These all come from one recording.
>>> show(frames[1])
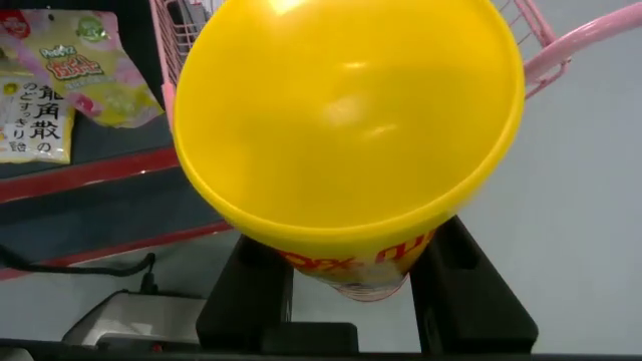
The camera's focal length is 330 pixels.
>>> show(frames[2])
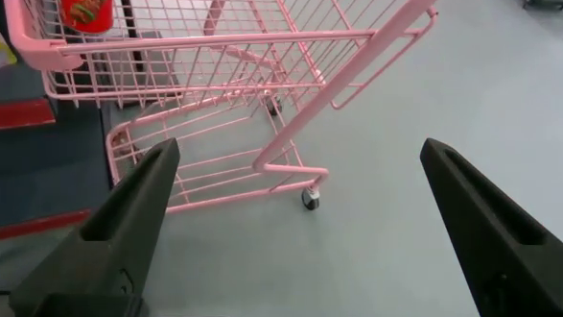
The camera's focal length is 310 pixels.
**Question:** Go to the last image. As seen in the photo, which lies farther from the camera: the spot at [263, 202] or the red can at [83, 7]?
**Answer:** spot at [263, 202]

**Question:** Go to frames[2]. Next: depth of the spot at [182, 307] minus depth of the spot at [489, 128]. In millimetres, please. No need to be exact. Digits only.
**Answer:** -613

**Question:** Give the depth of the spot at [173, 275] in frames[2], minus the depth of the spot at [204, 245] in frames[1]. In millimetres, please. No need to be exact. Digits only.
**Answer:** -145

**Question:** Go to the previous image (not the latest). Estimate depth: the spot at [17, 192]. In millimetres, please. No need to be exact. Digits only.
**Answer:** 587

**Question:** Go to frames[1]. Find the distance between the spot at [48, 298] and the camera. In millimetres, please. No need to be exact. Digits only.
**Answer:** 970

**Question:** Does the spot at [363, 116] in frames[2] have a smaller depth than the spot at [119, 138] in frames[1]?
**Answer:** no

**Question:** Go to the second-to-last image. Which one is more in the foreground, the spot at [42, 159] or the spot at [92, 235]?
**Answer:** spot at [42, 159]

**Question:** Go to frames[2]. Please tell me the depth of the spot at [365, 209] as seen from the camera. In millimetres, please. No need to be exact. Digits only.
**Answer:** 1112

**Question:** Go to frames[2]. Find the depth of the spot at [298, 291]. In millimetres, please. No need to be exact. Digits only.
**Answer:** 943

